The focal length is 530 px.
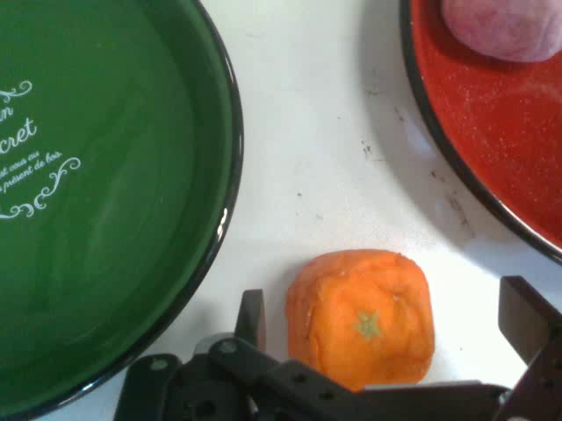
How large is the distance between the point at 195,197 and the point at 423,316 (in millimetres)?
102

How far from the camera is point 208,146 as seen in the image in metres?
0.220

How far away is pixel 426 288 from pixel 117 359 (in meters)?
0.118

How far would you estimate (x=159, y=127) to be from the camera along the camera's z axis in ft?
0.772

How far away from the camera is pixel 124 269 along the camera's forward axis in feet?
0.739

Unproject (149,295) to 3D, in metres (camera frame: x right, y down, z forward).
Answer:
(-0.053, 0.034, 0.214)

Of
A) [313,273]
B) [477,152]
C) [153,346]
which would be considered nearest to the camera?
[313,273]

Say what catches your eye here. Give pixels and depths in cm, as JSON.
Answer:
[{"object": "fruit", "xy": [362, 317], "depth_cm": 18.8}, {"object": "green plate", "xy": [105, 203], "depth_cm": 23.2}, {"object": "red plate", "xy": [500, 140], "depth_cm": 25.4}]

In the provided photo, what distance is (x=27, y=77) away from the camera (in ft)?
0.791

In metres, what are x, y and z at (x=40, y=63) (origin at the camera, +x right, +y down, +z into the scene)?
(-0.109, -0.066, 0.243)

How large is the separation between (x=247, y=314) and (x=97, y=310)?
9.4cm

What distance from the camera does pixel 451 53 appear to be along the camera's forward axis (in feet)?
0.852

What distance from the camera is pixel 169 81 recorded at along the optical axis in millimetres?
235

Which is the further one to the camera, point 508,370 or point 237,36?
point 237,36

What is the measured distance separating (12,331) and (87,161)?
7.7cm

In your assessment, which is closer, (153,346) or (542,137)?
(153,346)

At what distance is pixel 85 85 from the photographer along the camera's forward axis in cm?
24.1

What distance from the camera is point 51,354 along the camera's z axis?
21.3 centimetres
